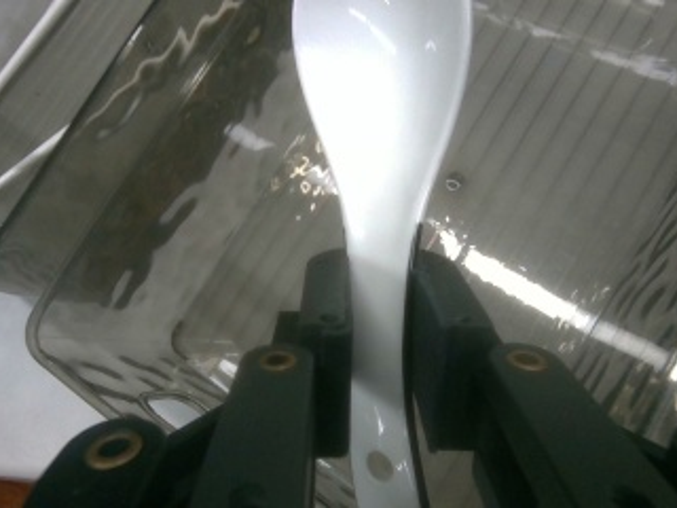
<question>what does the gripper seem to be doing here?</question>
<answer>It seems to be moving a spoon into or out of a clear plastic container.</answer>
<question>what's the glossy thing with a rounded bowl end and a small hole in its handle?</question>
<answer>It's a spoon.</answer>
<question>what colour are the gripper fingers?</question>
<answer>The gripper fingers are black.</answer>
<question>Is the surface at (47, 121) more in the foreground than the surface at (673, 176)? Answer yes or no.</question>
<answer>no</answer>
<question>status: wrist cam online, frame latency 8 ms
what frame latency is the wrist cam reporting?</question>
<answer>The wrist cam reports a frame latency of 8 ms.</answer>
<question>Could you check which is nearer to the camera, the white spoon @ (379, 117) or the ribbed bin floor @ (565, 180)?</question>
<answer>white spoon</answer>
